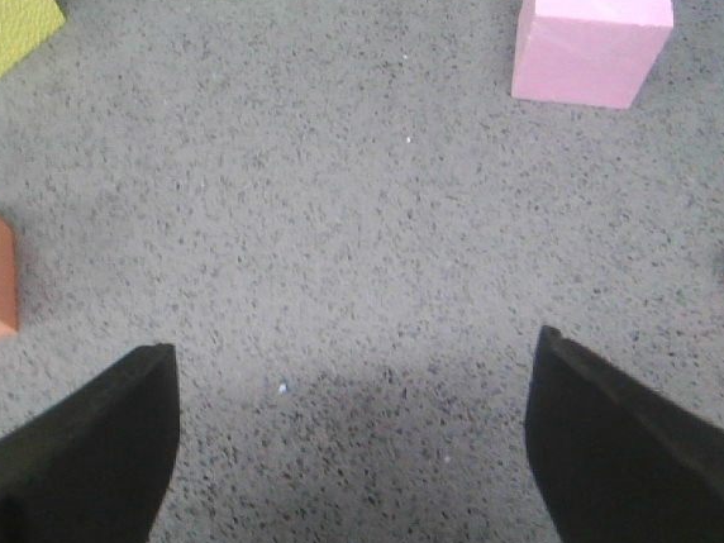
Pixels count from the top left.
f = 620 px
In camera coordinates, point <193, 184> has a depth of 325 millimetres.
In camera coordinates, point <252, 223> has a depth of 313 millimetres.
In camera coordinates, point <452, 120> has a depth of 337 millimetres.
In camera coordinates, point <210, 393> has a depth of 277 millimetres.
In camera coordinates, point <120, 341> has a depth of 289 millimetres.
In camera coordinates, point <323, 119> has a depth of 340 millimetres.
